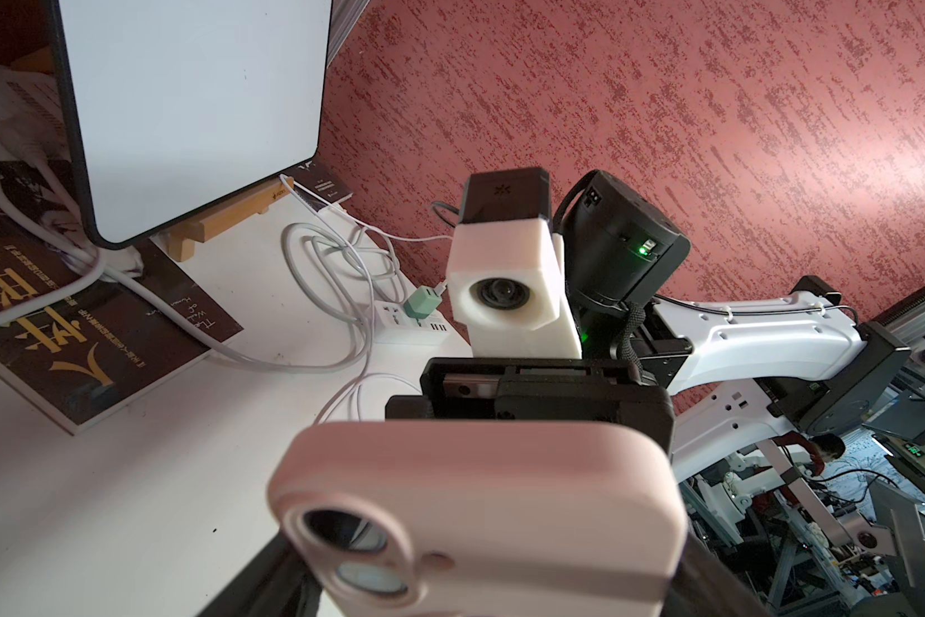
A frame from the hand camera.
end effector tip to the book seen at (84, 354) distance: 0.327m
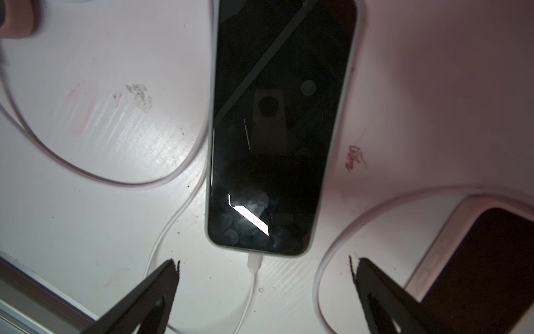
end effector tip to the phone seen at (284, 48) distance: 0.108m
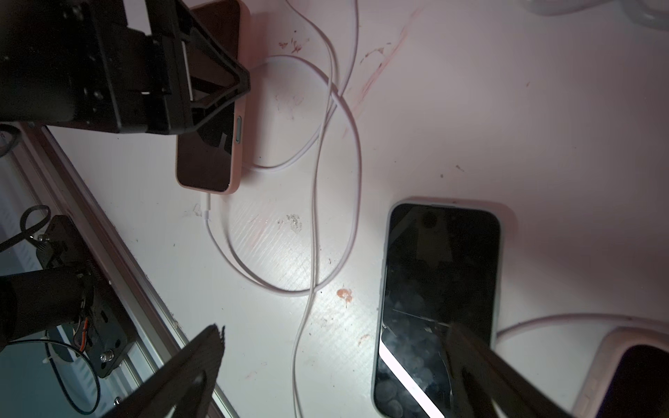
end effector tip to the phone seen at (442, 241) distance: 0.105m
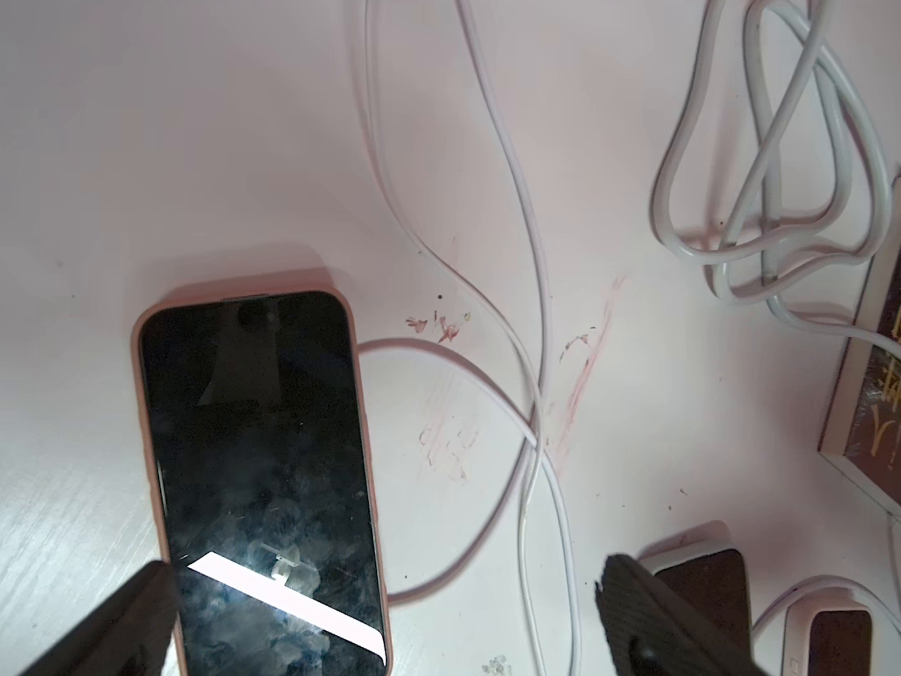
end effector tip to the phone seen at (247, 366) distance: 0.084m
